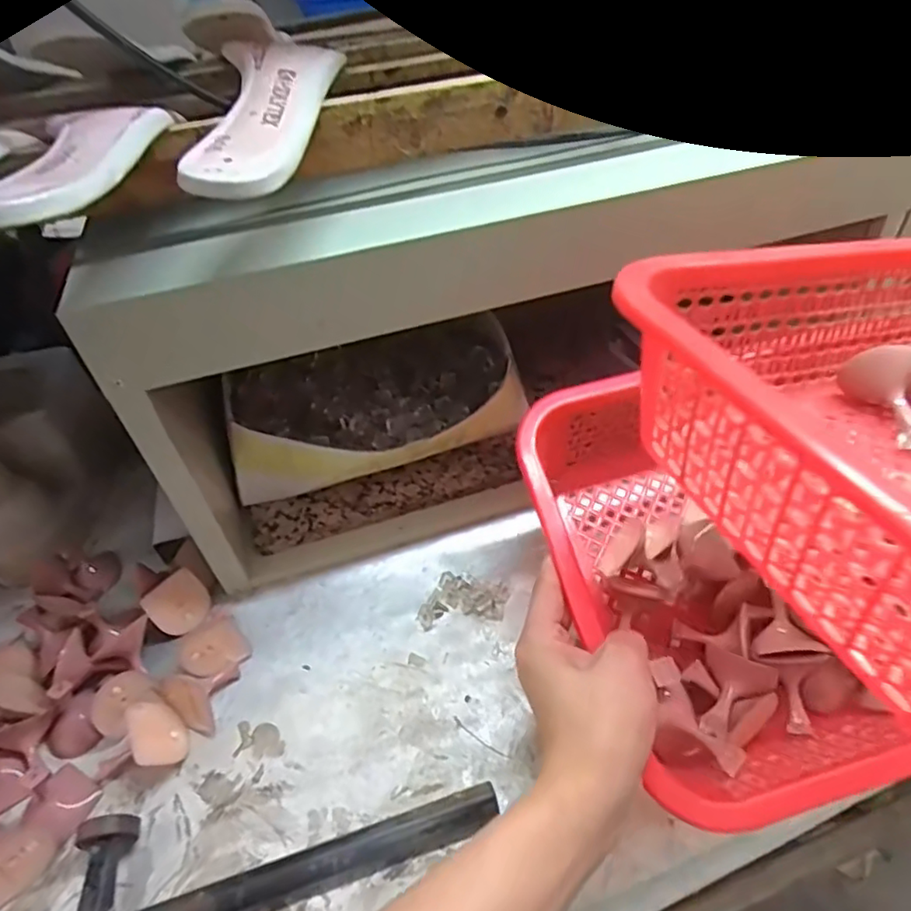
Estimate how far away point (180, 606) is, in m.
0.50
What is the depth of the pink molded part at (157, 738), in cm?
43.3
